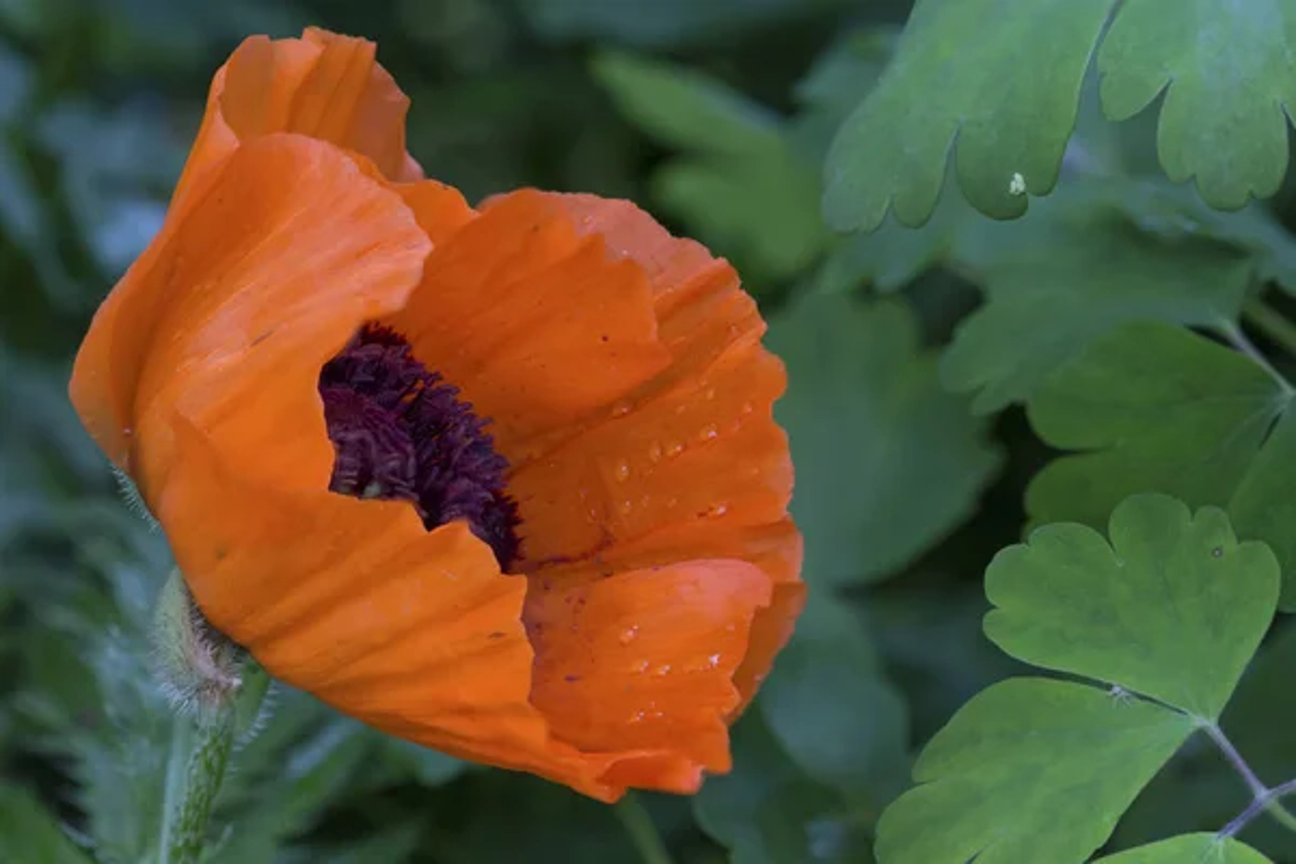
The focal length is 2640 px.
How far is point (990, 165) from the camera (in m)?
0.332
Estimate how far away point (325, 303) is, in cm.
29.0
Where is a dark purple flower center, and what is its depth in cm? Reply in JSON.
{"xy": [413, 441], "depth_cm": 33.4}
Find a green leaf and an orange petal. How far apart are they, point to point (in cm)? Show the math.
Green leaf: at (1076, 292), depth: about 38.3 cm
Orange petal: at (279, 461), depth: about 28.7 cm
Difference across the image: about 10.5 cm
Depth difference = 38.3 - 28.7 = 9.6 cm
Total distance = sqrt(difference across the image^2 + depth difference^2) = sqrt(10.5^2 + 9.6^2) = 14.2 cm
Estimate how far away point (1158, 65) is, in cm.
32.4
